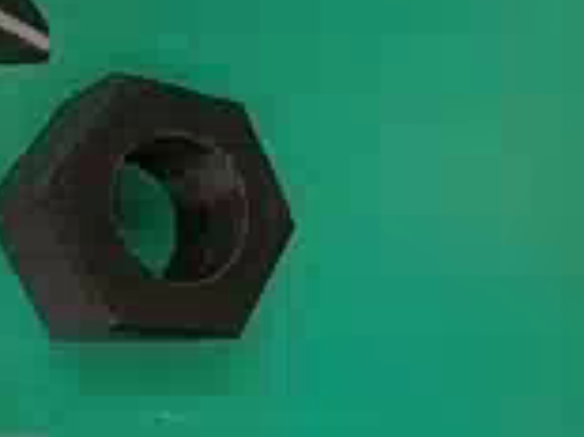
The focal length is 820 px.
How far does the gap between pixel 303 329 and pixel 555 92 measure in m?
0.256

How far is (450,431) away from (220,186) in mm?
199

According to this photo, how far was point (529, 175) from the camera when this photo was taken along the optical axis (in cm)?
48.7

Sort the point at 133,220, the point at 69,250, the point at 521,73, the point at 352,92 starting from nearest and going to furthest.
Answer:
the point at 69,250 < the point at 133,220 < the point at 352,92 < the point at 521,73

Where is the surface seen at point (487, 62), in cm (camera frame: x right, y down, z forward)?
(11.7, -9.3, 47.6)

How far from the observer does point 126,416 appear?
0.316 metres

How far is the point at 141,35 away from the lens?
13.55 inches

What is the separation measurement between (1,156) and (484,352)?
269 millimetres

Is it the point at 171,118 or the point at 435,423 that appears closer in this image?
the point at 171,118

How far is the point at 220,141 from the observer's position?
0.972ft

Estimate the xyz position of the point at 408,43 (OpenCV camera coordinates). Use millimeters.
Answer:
(64, -94, 438)

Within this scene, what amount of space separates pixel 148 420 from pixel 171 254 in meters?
0.065

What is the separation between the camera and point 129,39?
341 millimetres

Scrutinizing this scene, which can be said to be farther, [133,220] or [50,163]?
[133,220]

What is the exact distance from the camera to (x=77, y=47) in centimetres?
32.8

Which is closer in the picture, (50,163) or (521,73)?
(50,163)

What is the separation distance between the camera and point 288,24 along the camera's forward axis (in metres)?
0.391

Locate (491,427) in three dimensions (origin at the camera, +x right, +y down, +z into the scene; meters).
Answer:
(0.111, 0.116, 0.438)

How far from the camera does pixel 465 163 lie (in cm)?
45.3

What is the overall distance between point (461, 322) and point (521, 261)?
2.62 inches

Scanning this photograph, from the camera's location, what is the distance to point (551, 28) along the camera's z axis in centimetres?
52.1

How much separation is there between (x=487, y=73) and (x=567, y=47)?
90 mm

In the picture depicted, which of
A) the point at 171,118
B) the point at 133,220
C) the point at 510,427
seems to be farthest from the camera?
the point at 510,427
